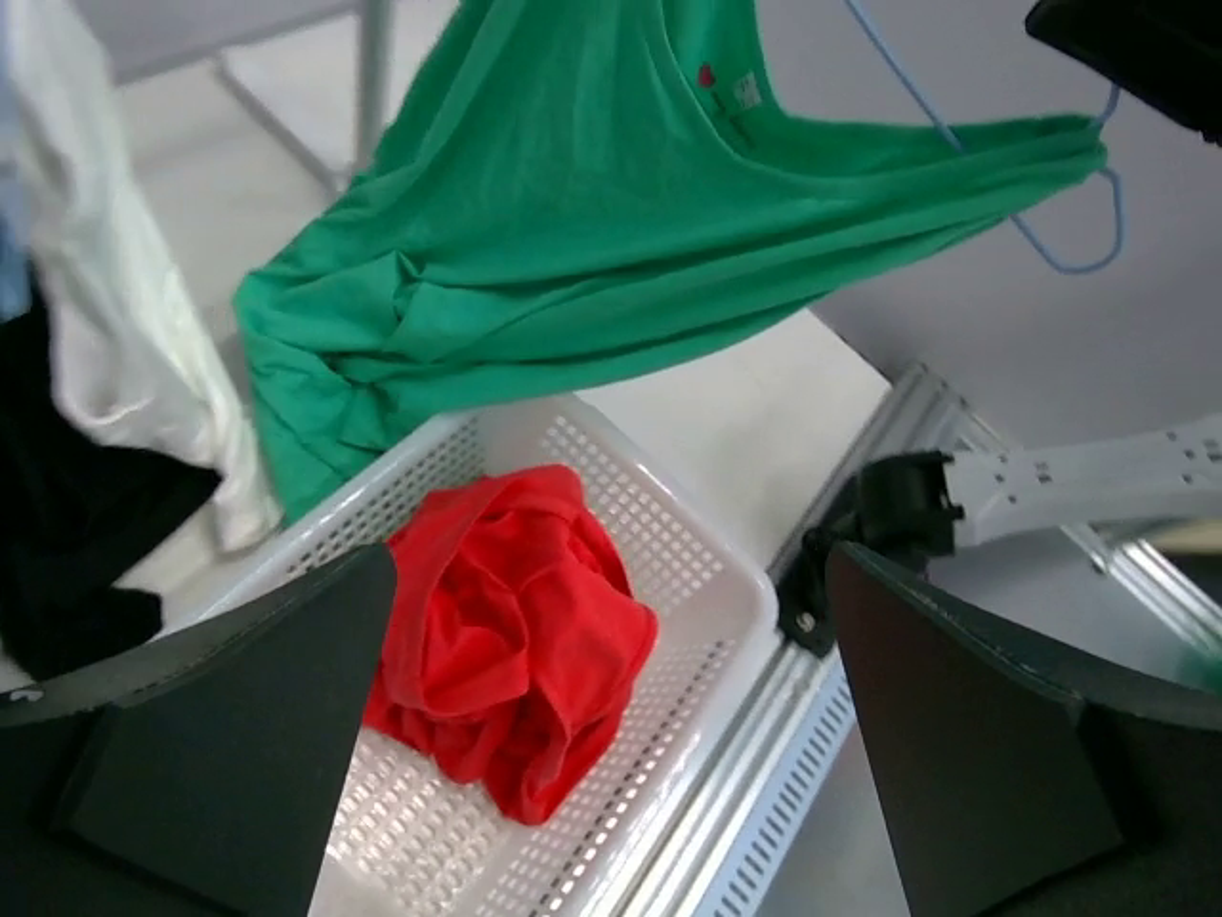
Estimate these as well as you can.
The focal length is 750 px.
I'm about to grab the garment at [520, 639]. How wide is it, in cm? The garment at [520, 639]: about 17.8 cm.
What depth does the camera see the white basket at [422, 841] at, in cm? 47.3 cm.
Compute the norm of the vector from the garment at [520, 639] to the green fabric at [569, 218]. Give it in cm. Straight line: 24.9 cm.
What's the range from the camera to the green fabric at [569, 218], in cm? The green fabric at [569, 218] sits about 45.1 cm away.
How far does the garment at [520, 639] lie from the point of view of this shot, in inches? I'd say 16.5 in.
